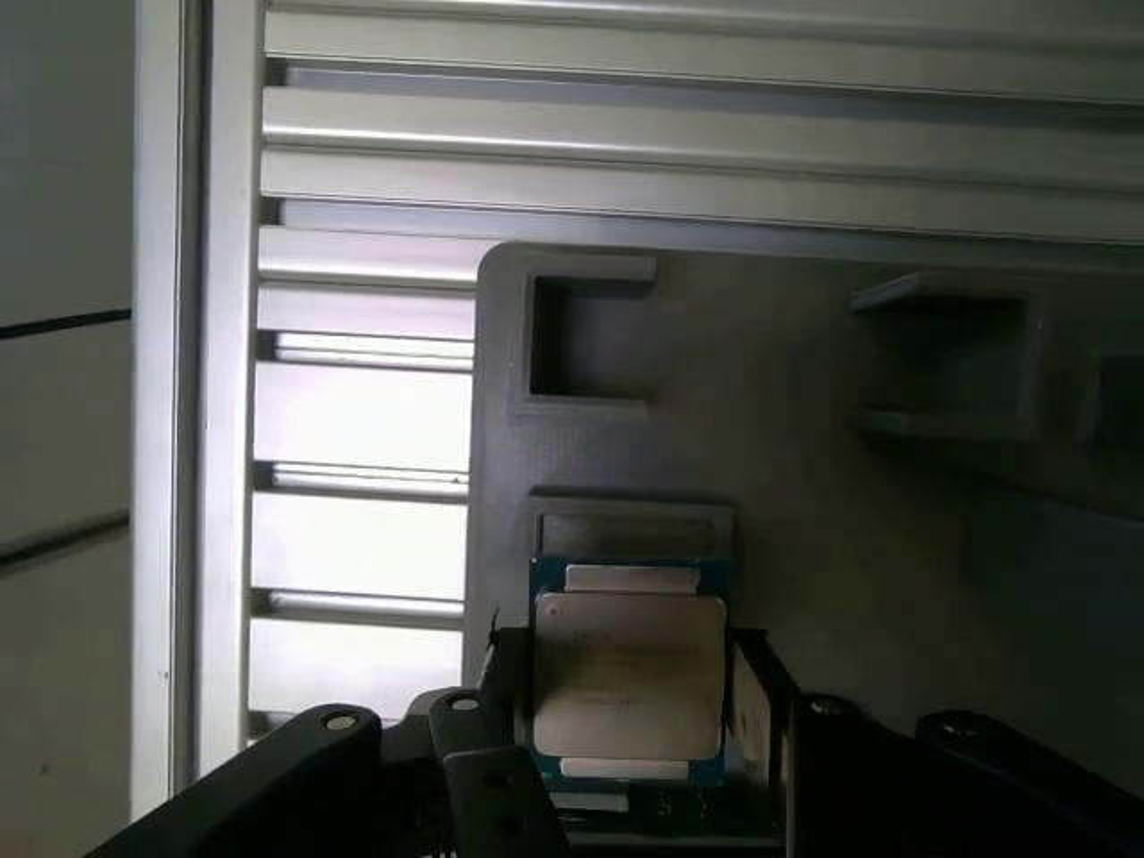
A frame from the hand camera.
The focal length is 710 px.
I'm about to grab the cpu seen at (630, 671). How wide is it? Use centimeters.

4 centimeters

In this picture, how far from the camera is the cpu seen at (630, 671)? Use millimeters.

156 millimeters

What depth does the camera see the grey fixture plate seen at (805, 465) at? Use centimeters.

20 centimeters

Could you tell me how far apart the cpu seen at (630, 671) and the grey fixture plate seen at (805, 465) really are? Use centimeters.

9 centimeters

